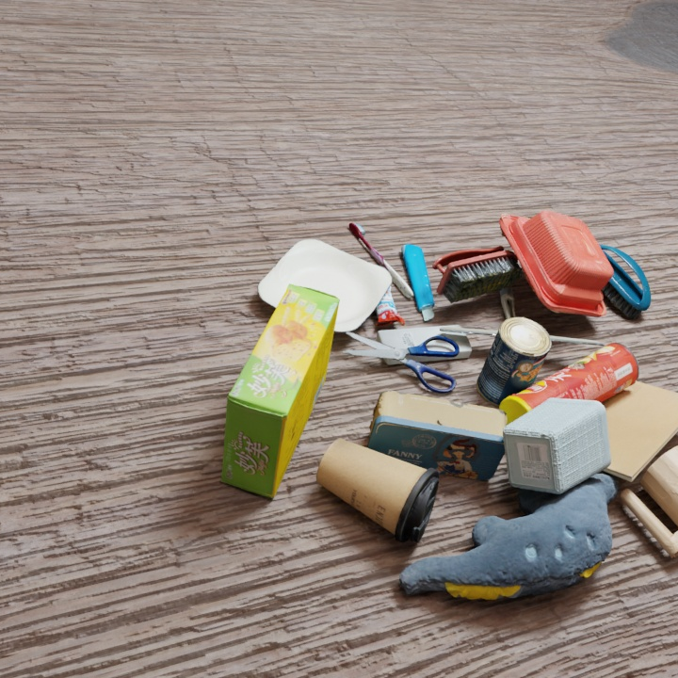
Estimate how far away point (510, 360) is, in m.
1.159
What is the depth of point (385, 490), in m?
0.965
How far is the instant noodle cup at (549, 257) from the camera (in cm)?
133.3
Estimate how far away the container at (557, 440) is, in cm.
105.8
